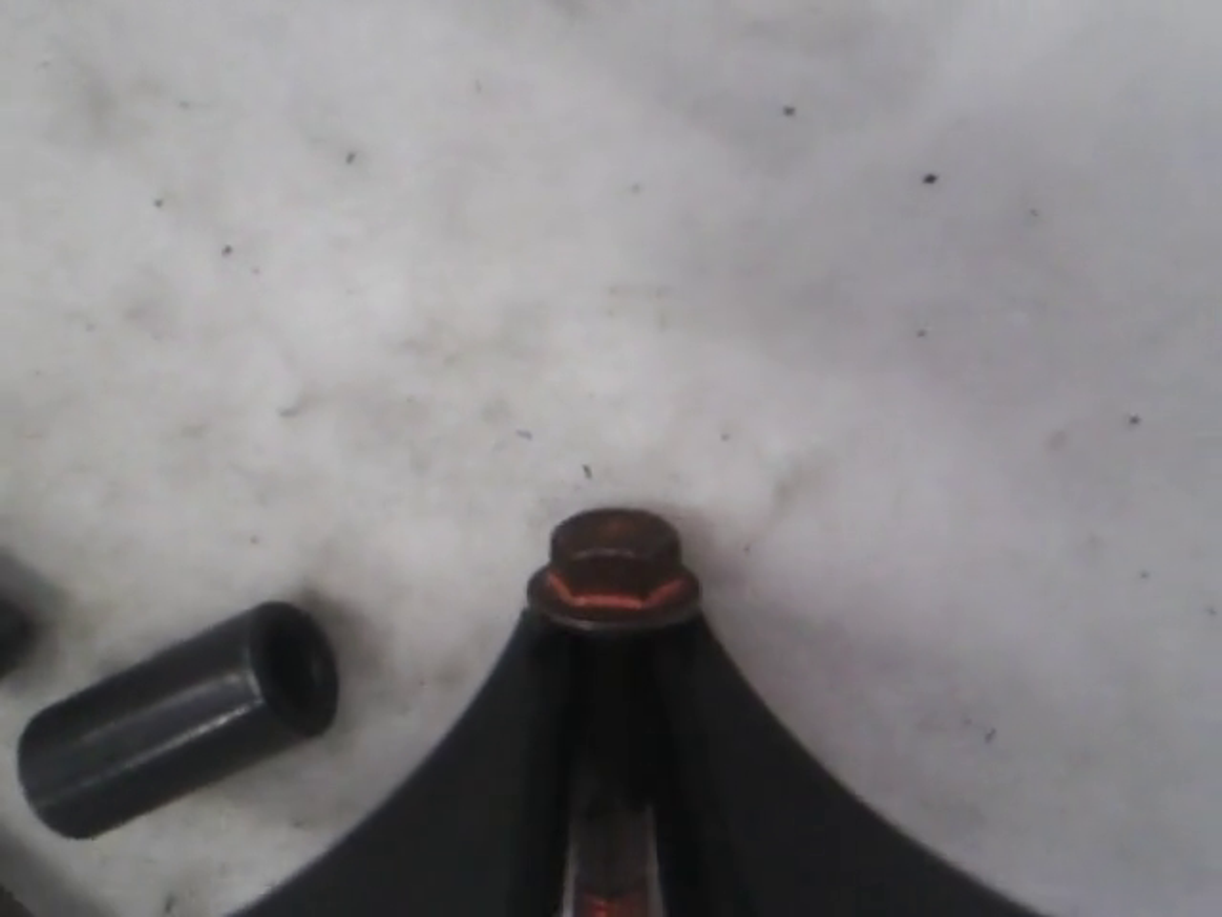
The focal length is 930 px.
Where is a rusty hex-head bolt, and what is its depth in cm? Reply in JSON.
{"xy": [615, 570], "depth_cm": 10.4}
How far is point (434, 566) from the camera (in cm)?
11.7
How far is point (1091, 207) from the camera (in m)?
0.104
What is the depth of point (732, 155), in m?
0.105
